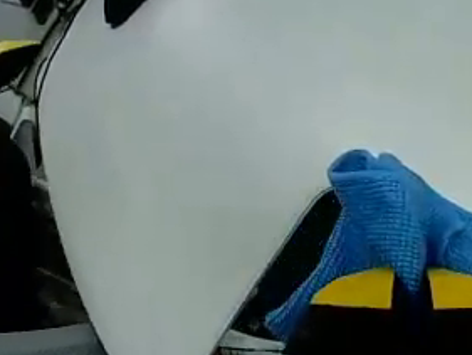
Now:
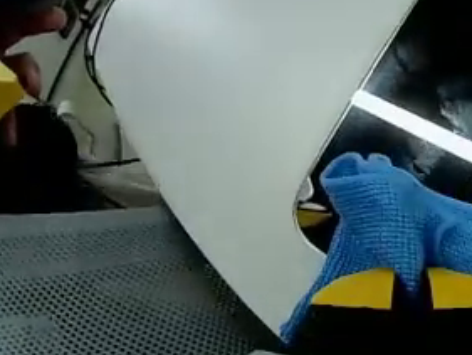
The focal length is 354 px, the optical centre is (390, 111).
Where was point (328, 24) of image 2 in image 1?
[217, 209]
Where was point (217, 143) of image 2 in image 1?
[126, 296]
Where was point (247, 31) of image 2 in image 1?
[149, 174]
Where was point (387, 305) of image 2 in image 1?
on the gripper
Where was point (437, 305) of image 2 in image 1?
on the gripper
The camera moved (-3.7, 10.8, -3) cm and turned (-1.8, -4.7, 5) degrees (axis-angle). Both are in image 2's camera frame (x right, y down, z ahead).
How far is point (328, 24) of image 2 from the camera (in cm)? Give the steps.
Same point in image 1: (217, 209)
Lens distortion: too large to triangulate
Depth by eye ≈ 20.8 cm
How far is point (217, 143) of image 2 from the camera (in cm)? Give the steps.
Same point in image 1: (126, 296)
Lens distortion: too large to triangulate
Depth by eye ≈ 20.4 cm
